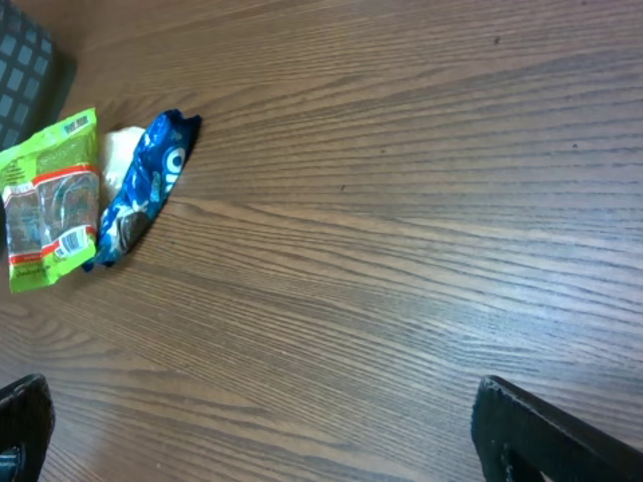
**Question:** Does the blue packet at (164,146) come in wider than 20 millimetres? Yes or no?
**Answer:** Yes

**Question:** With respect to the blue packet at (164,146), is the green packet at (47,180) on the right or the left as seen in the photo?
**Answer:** left

